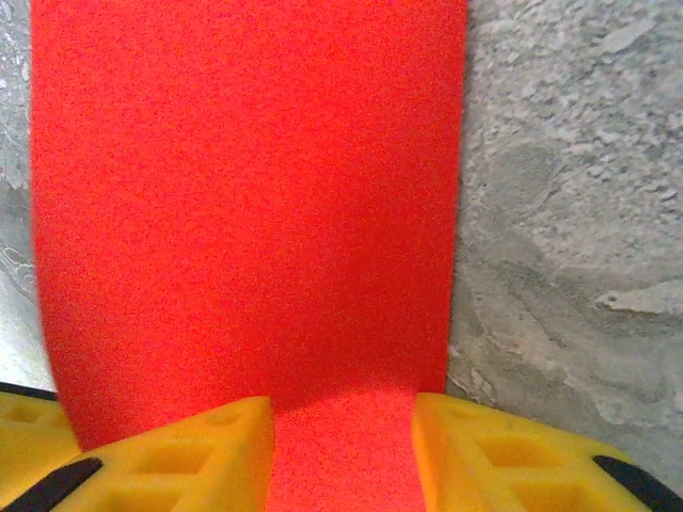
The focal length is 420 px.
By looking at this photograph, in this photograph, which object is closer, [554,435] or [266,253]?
[554,435]

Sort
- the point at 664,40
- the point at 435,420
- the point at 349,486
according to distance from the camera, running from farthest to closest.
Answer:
the point at 349,486
the point at 435,420
the point at 664,40

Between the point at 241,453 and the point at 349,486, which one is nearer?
the point at 241,453

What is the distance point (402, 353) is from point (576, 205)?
44 millimetres

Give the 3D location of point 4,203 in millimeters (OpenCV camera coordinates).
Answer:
(-131, -21, 160)

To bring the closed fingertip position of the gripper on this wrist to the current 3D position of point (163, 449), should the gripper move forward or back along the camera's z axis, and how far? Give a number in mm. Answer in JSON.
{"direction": "back", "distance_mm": 23}

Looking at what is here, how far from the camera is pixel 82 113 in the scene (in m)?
0.105

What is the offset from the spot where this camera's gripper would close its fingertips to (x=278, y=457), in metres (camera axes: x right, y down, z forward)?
(-0.018, 0.018, 0.016)

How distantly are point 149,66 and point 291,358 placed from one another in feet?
0.245

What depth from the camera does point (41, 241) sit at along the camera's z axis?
0.384ft

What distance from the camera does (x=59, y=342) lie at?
0.395 feet

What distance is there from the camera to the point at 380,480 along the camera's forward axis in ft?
0.327

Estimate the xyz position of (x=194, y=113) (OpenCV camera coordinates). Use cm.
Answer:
(-3.3, -3.2, 9.2)

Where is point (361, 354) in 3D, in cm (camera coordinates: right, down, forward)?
(0.4, 2.2, 9.2)

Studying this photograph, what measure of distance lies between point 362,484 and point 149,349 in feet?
0.216

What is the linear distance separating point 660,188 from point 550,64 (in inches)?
0.96

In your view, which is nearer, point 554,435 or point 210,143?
point 554,435

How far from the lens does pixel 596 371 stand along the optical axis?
2.86 inches

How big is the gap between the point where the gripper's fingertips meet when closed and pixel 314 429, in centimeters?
1.5

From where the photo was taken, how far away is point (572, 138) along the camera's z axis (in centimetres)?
6.4

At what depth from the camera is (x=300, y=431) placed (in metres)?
0.105

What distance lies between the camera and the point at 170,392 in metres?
0.114

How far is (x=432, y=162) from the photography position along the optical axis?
0.244ft

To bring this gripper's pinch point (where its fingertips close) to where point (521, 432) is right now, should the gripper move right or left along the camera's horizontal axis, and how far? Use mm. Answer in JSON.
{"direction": "right", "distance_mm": 29}

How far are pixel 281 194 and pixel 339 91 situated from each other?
0.081ft

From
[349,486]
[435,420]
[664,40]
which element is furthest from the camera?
[349,486]

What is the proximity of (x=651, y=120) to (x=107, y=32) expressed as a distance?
111 mm
